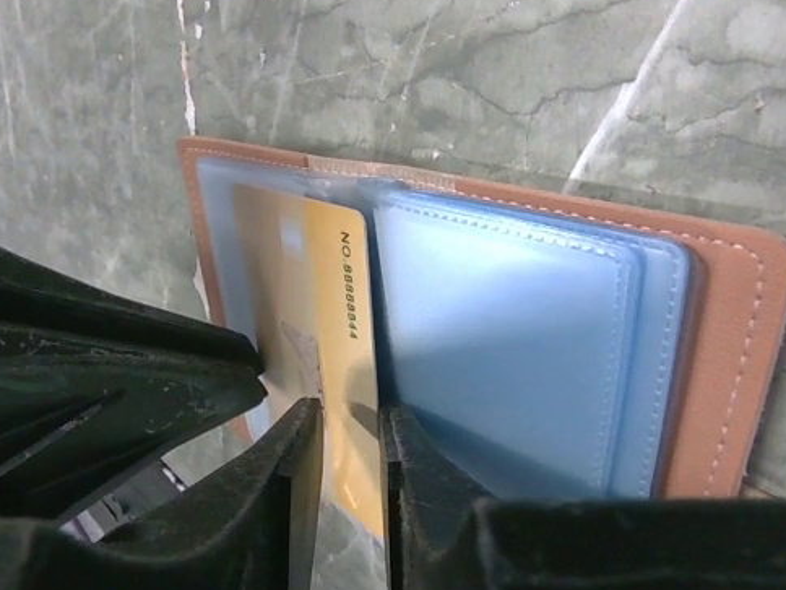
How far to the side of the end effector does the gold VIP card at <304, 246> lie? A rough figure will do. left 14 millimetres
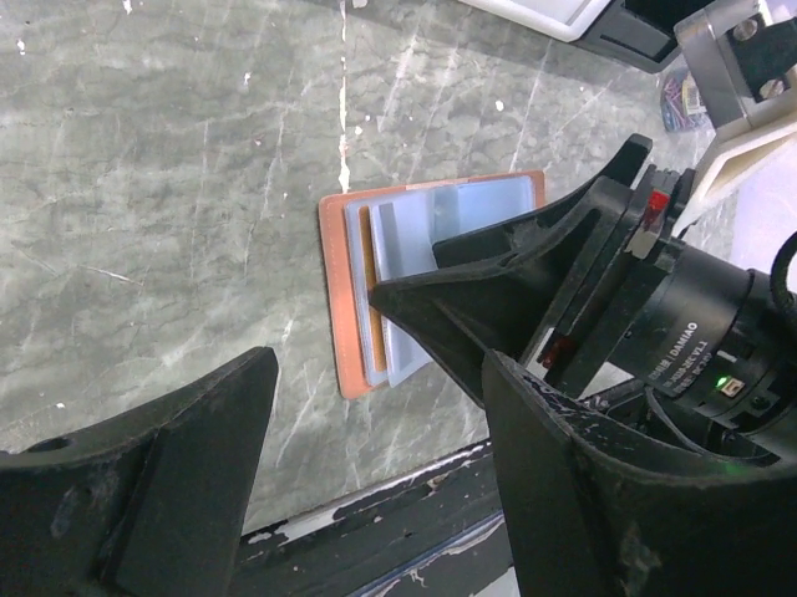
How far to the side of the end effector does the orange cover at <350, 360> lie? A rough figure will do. left 26 millimetres
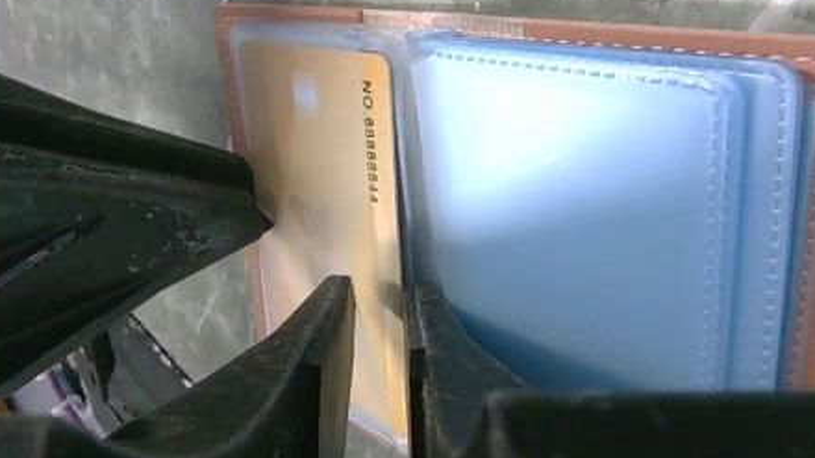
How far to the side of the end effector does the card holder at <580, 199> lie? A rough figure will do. right 28 millimetres
